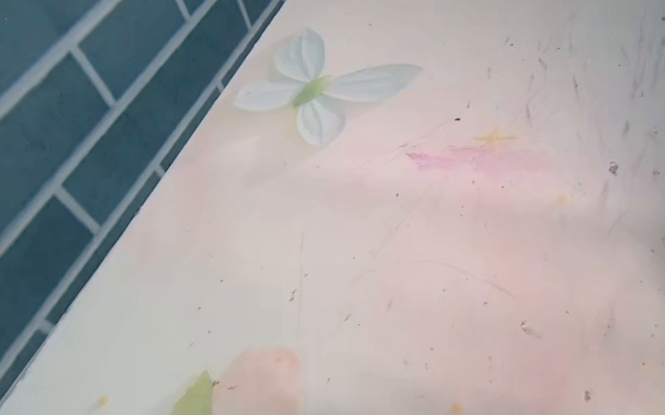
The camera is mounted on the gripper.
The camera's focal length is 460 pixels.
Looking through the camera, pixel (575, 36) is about 29.8 centimeters away.
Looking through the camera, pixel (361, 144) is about 28.2 centimeters away.
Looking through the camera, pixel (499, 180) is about 23.5 centimeters away.
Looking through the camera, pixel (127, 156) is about 36.4 centimeters away.
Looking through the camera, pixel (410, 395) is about 17.4 centimeters away.
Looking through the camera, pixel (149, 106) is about 38.1 centimeters away.
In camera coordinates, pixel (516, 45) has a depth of 30.7 centimeters.
